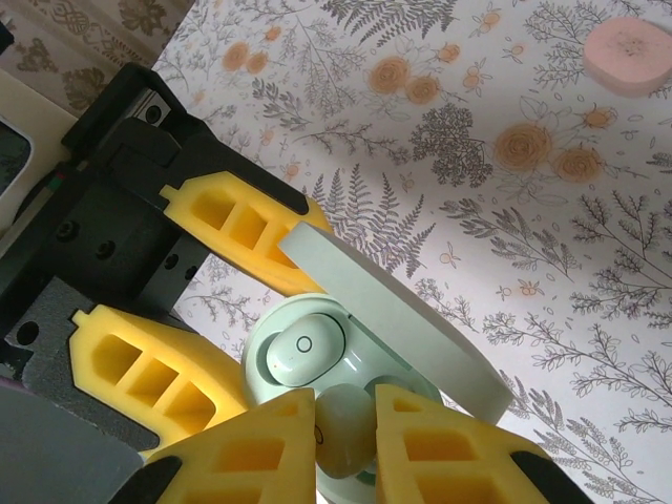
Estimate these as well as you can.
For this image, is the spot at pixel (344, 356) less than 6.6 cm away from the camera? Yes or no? No.
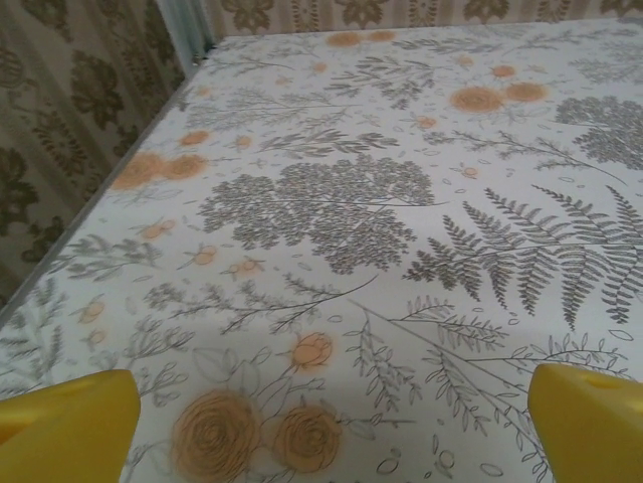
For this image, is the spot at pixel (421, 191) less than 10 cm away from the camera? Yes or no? No.
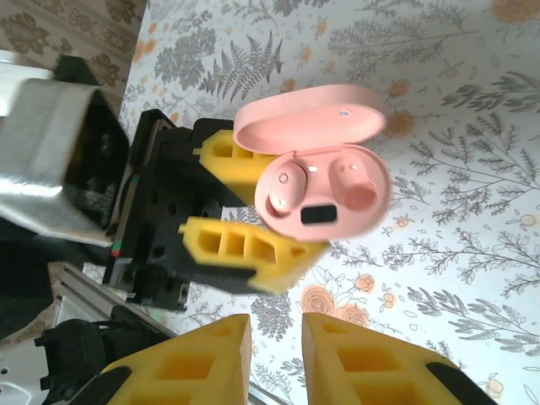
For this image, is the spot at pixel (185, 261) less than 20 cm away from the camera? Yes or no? Yes.
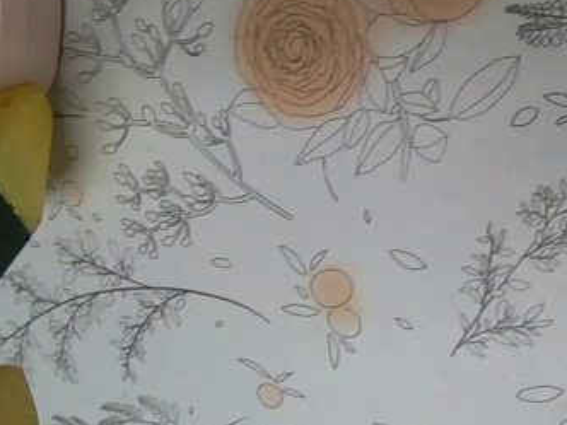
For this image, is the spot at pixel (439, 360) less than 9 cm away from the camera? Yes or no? No.
